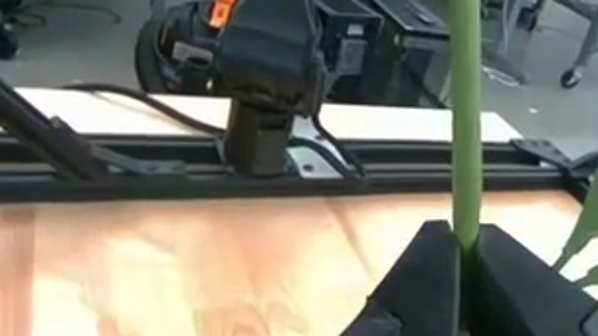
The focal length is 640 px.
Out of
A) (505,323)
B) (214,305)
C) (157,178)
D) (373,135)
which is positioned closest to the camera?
(505,323)

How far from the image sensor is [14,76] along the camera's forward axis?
236.7 centimetres

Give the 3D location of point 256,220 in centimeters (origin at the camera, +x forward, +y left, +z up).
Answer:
(54.7, 3.3, -4.3)

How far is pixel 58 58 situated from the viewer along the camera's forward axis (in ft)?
8.28

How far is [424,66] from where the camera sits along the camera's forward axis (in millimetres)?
2321

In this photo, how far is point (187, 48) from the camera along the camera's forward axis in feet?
5.54

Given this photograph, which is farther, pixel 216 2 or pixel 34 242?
pixel 216 2

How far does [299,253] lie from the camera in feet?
1.71

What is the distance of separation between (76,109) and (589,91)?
11.616 feet

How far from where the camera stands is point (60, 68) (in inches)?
97.24

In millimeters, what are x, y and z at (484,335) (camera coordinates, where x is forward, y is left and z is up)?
(84, -25, -22)

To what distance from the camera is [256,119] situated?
549 millimetres

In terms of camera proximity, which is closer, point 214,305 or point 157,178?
point 214,305

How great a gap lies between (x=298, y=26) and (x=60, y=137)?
0.631 ft

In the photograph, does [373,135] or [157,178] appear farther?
[373,135]

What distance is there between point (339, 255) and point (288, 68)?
6.21 inches

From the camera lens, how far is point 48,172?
1.703 ft

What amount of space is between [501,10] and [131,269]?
3.69 meters

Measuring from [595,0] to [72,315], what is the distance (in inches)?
153.38

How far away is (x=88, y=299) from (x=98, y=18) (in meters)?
2.66

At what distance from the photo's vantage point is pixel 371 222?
22.72 inches

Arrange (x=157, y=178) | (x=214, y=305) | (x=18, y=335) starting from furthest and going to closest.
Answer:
1. (x=157, y=178)
2. (x=214, y=305)
3. (x=18, y=335)

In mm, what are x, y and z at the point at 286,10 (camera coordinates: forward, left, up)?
(501, 9, 123)
